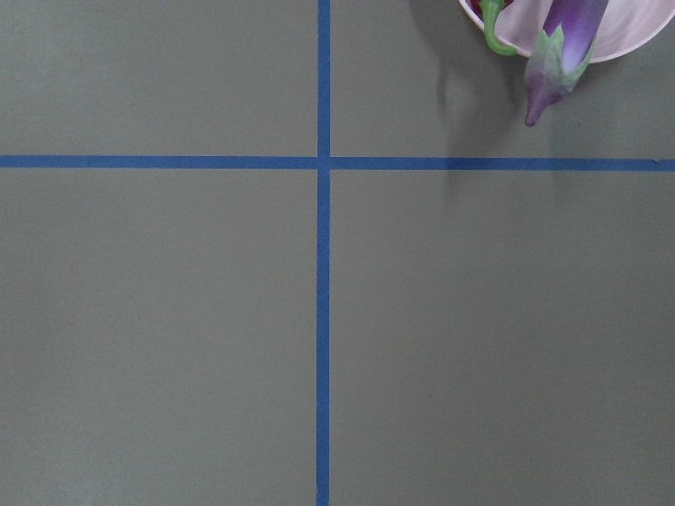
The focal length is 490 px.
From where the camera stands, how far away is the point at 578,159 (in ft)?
1.30

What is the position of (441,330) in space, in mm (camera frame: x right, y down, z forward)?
(83, 60, 391)

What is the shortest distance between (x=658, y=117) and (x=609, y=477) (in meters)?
0.29

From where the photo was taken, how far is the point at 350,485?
38.6 centimetres

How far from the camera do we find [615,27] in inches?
15.33

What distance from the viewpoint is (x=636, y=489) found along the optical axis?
388 millimetres

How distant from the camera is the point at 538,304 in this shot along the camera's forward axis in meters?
0.39

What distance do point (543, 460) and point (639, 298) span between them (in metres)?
0.15

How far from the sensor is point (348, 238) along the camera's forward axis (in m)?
0.39

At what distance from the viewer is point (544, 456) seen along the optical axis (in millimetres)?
388

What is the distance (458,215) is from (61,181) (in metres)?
0.32

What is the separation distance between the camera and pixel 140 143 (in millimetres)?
393

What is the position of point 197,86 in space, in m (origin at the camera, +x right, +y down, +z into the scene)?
(-0.113, -0.136, 0.395)

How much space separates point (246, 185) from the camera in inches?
15.47

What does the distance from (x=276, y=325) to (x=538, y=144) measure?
0.26m

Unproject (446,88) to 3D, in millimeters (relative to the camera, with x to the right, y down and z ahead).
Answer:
(89, -136, 397)

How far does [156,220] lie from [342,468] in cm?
24.6

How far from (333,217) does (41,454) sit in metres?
0.30
